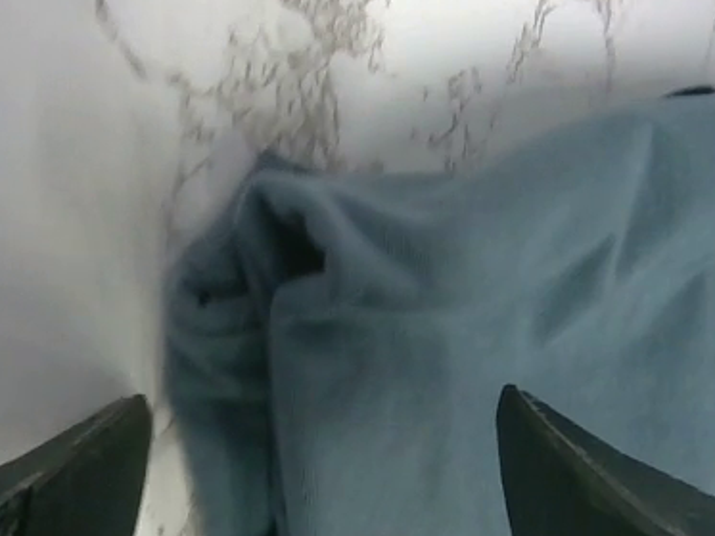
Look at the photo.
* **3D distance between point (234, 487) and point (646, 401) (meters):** 0.125
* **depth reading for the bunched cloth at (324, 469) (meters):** 0.154
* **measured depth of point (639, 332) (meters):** 0.215
